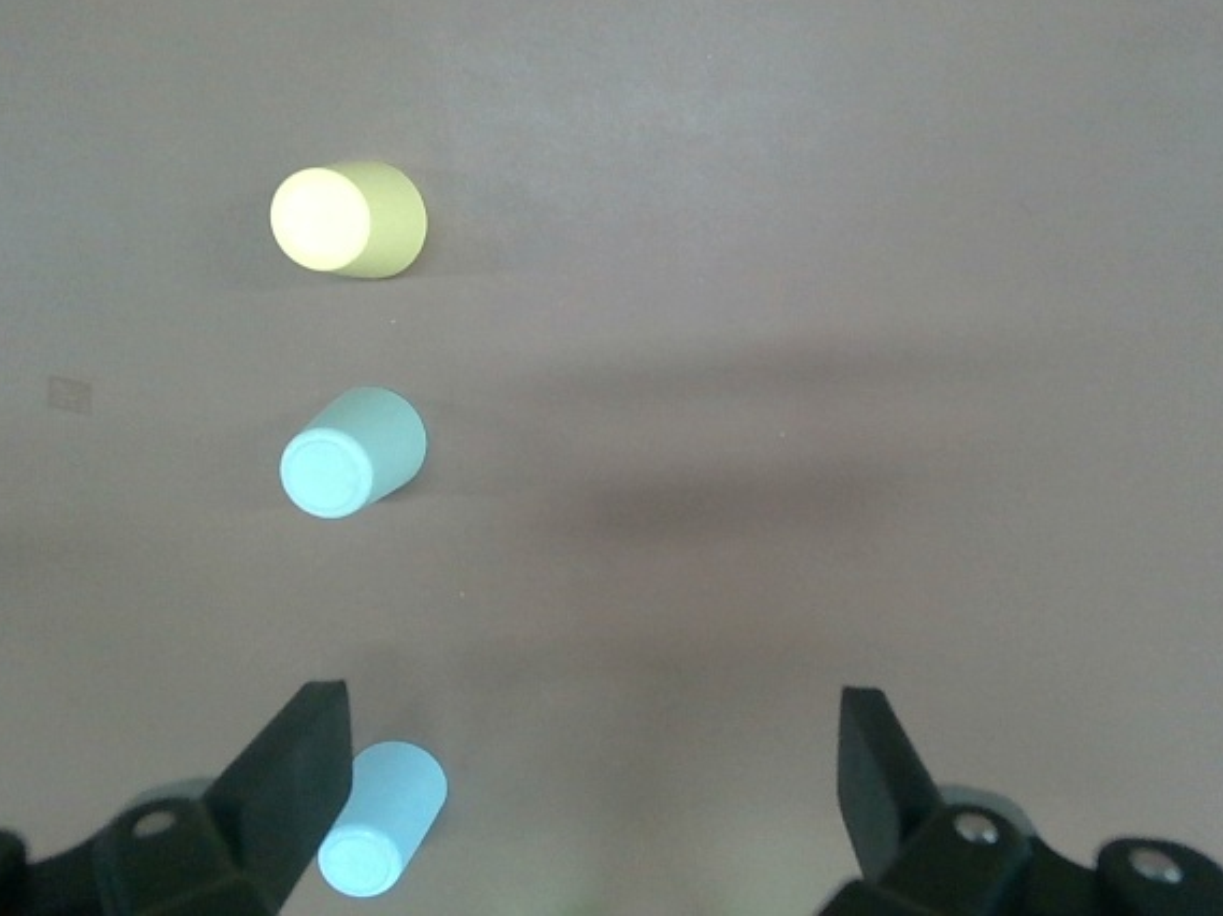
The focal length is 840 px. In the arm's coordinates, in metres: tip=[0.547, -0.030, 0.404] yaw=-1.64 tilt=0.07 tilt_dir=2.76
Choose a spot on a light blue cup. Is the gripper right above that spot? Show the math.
Light blue cup: pixel (360, 452)
Spot straight below the gripper: (650, 380)
Gap right in the image ~ -0.171 m
Gap up in the image ~ -0.029 m
Image right, in the arm's axes = (cos(yaw), sin(yaw)) = (cos(-1.64), sin(-1.64)) = (-0.069, -0.998)
Image up, in the arm's axes = (-sin(yaw), cos(yaw)) = (0.998, -0.069)
Move = gap right * image right + gap up * image up = -0.171 * (-0.069, -0.998) + (-0.029) * (0.998, -0.069) = (-0.017, 0.173) m
New position = tip + move = (0.547, -0.030) + (-0.017, 0.173) = (0.530, 0.143) m
Distance to move = sqrt((-0.017)**2 + 0.173**2) = 0.174 m
Lined up (within 0.02 m)? 0.174 >= 0.02, so no
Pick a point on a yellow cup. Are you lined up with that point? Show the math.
Yellow cup: pixel (344, 218)
Spot straight below the gripper: (650, 380)
Gap right in the image ~ -0.169 m
Gap up in the image ~ 0.107 m
Image right, in the arm's axes = (cos(yaw), sin(yaw)) = (cos(-1.64), sin(-1.64)) = (-0.069, -0.998)
Image up, in the arm's axes = (-sin(yaw), cos(yaw)) = (0.998, -0.069)
Move = gap right * image right + gap up * image up = -0.169 * (-0.069, -0.998) + 0.107 * (0.998, -0.069) = (0.118, 0.161) m
New position = tip + move = (0.547, -0.030) + (0.118, 0.161) = (0.665, 0.131) m
Distance to move = sqrt(0.118**2 + 0.161**2) = 0.200 m
Lined up (within 0.02 m)? 0.200 >= 0.02, so no
